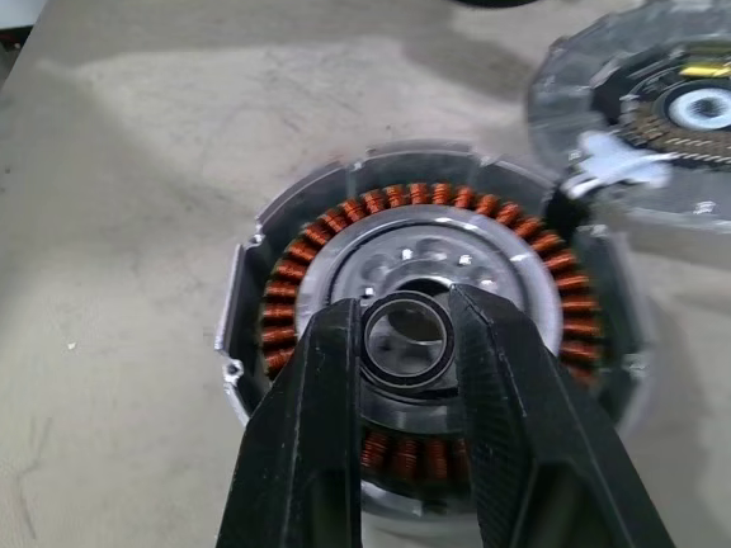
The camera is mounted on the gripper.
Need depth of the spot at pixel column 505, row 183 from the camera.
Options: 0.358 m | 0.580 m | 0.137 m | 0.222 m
0.137 m

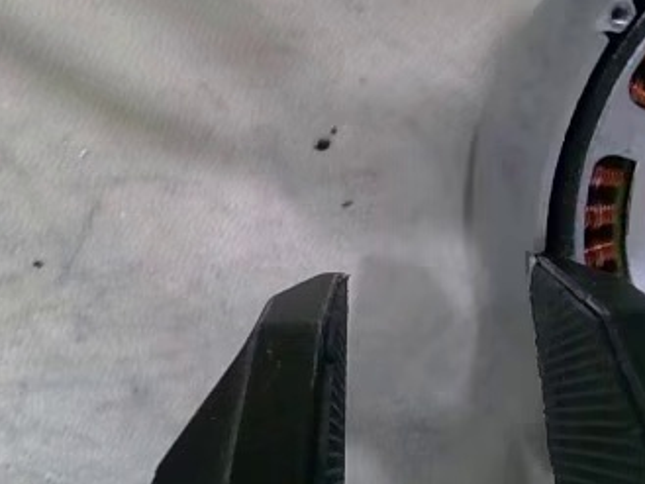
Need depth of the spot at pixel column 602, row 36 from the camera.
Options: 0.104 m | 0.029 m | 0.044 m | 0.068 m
0.104 m

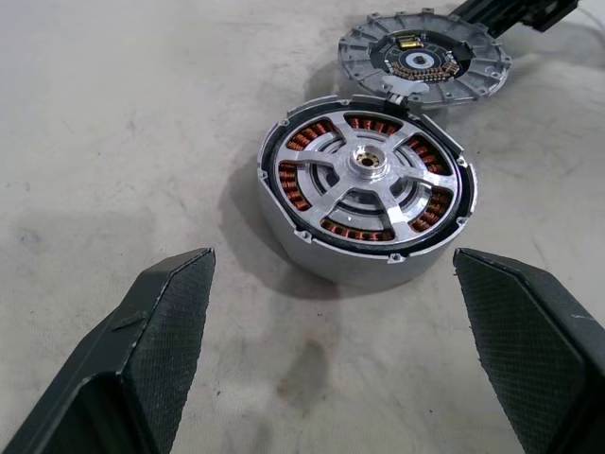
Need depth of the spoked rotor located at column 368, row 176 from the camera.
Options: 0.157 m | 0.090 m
0.157 m

